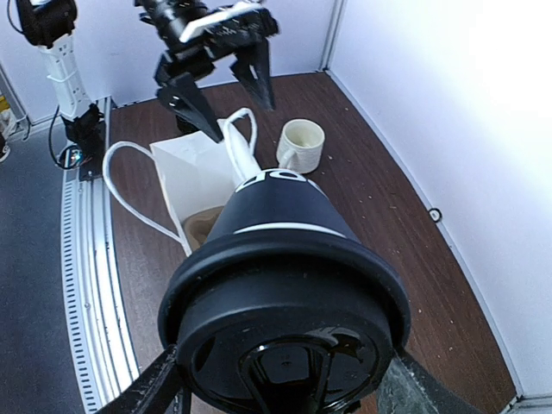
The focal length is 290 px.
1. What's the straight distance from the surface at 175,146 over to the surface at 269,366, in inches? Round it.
About 12 in, straight-line.
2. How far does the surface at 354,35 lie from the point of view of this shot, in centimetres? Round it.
76 cm or so.
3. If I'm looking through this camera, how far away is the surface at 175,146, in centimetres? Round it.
It's roughly 33 cm from the lens.
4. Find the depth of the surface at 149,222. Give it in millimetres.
Roughly 537 mm.
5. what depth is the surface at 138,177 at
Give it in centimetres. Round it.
I'd estimate 61 cm.
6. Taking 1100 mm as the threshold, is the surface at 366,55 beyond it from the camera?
no
